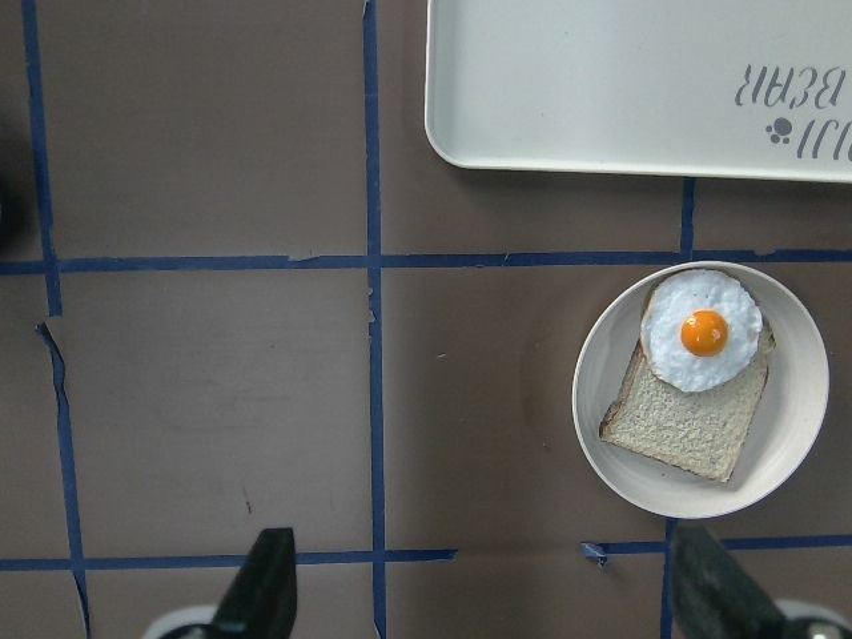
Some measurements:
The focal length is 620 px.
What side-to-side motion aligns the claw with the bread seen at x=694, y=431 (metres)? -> right by 0.189 metres
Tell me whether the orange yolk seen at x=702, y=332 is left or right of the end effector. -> right
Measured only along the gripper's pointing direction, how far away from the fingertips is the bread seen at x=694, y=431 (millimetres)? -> about 311 millimetres
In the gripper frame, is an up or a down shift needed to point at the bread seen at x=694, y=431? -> down
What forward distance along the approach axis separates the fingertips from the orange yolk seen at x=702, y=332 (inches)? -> about 11.5 inches
